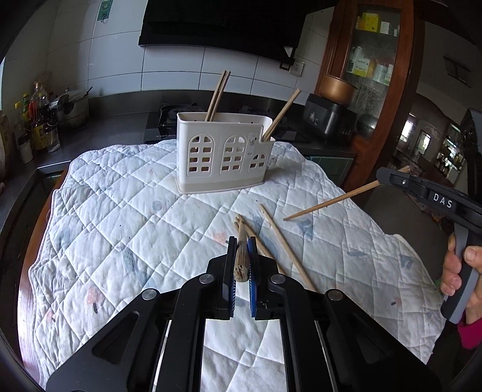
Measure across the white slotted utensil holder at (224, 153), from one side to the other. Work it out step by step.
Actual span ≈ 15.9 cm
Edges: (224, 190), (225, 113)
Span in pixels = √((225 − 224)² + (190 − 113)²) = 77 px
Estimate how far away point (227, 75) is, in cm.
30.9
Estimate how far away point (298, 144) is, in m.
0.81
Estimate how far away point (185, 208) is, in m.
0.32
